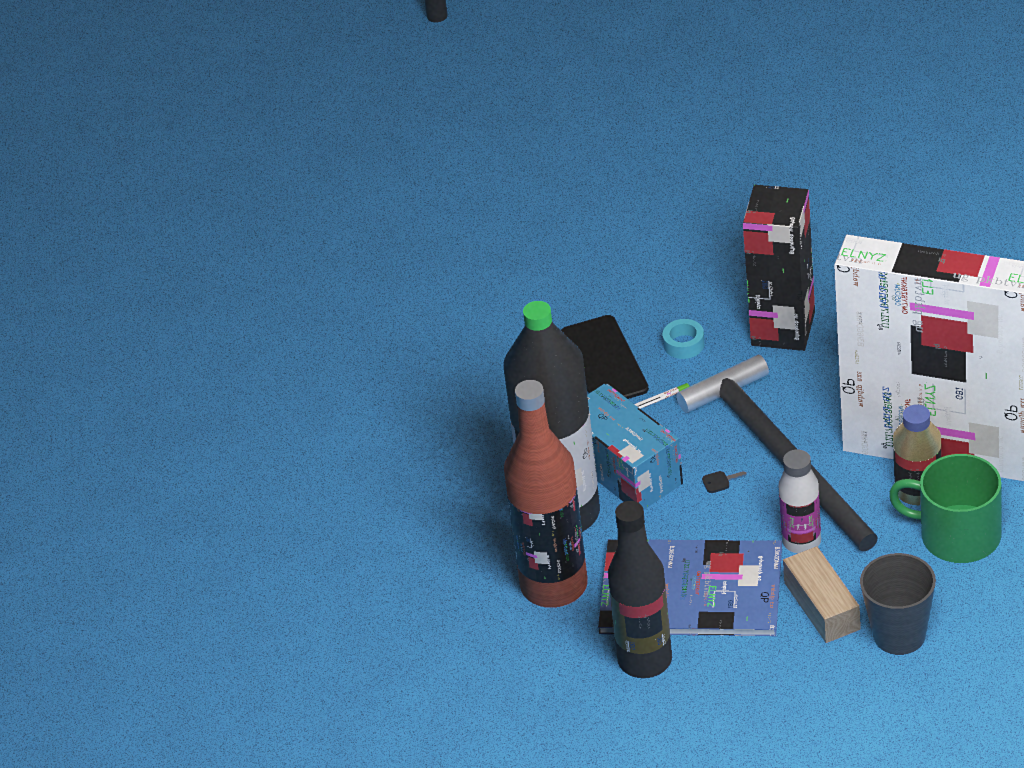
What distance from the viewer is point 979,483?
410.0cm

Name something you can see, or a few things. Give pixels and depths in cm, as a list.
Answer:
- book (713, 586): 407.1 cm

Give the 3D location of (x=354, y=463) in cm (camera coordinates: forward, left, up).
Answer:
(427.9, 18.3, -9.2)

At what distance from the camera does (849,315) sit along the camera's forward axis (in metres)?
4.063

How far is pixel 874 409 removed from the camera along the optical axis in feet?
13.627

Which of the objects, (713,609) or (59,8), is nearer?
(713,609)

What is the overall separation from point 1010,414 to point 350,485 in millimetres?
761

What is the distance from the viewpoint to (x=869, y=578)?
13.040 feet

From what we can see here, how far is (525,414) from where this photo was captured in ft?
12.838

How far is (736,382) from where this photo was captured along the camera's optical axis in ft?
14.068

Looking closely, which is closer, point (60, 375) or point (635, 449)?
point (635, 449)

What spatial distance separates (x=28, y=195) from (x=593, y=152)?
2.358 feet

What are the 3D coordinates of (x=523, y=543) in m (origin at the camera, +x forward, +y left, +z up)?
(4.029, -0.013, -0.174)

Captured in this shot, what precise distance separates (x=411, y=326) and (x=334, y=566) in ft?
1.298

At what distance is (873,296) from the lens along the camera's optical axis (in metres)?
4.031

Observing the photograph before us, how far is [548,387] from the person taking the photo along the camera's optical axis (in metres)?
4.000

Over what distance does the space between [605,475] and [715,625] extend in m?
0.257

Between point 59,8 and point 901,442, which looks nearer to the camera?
point 901,442
